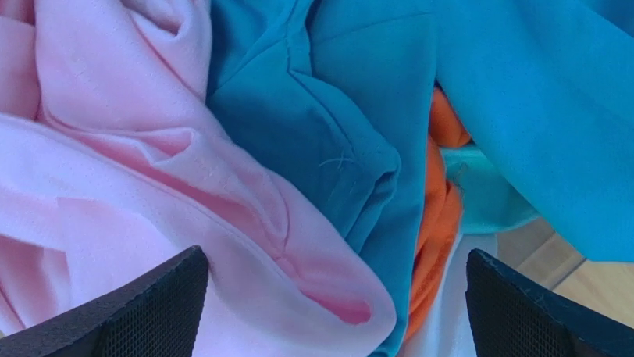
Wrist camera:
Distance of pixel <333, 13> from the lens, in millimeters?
186
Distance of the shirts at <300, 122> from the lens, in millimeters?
183
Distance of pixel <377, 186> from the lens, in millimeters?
182
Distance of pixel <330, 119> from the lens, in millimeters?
179
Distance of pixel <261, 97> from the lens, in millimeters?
184
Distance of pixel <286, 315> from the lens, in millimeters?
156
